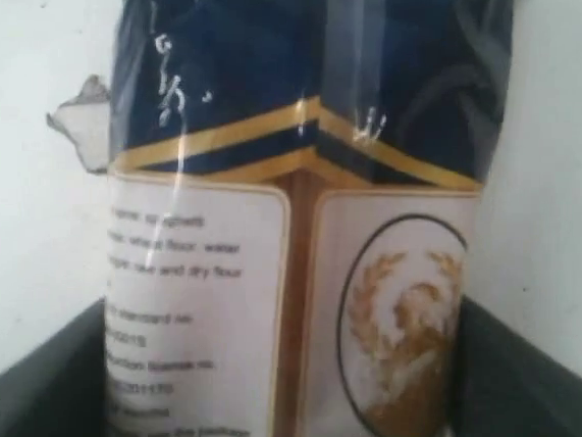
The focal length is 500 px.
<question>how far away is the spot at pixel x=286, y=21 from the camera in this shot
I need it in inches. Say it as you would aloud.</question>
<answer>three inches</answer>
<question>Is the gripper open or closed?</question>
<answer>The gripper is open, with its dark fingers apart at the lower left and right.</answer>
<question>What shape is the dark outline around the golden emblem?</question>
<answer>An oval</answer>
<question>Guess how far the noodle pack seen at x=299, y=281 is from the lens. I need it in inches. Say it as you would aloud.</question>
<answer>three inches</answer>
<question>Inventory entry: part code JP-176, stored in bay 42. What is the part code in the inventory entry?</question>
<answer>JP-176</answer>
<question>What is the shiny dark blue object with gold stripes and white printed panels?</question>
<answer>It is a plastic pack of spaghetti.</answer>
